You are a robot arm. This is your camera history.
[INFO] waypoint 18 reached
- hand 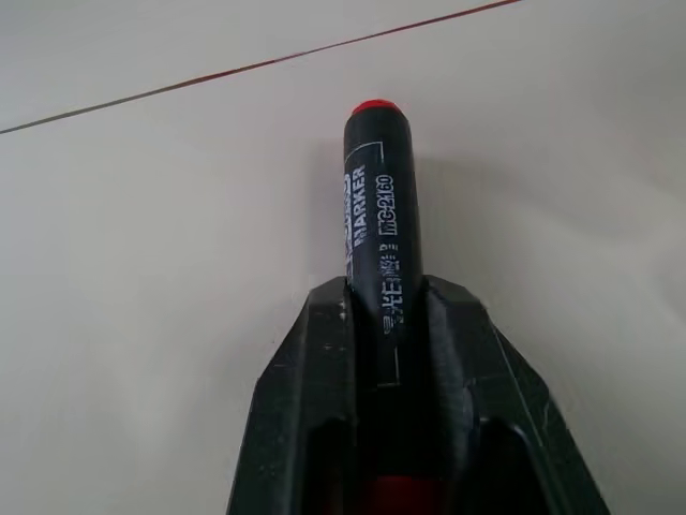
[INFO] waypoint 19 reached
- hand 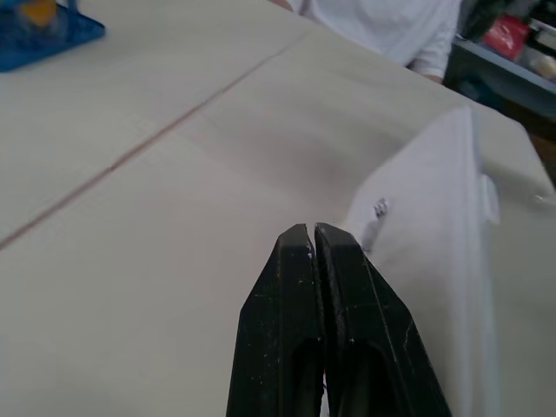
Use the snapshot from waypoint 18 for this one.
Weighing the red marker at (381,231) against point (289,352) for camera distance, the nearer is point (289,352).
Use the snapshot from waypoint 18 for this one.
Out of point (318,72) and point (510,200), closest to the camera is point (510,200).
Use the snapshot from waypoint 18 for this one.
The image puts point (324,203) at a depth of 115 mm.
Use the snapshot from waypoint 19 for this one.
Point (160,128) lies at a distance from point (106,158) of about 49 mm.
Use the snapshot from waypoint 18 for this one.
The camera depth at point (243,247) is 107 mm.
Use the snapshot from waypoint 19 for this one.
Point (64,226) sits 164 mm from the camera.
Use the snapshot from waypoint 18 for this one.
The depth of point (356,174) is 100 mm.
